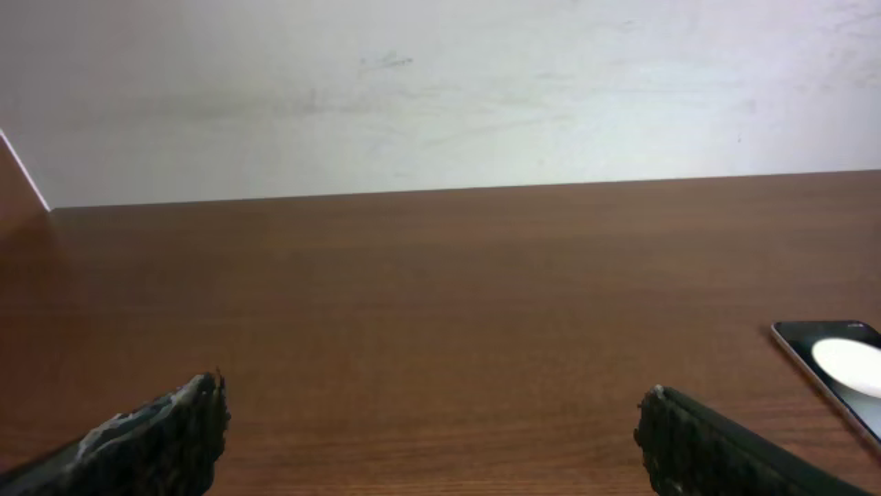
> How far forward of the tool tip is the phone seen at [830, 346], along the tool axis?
About 19.0 centimeters along the axis.
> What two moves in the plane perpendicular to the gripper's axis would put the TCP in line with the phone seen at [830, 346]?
Go 28.6 centimeters right and 13.5 centimeters down.
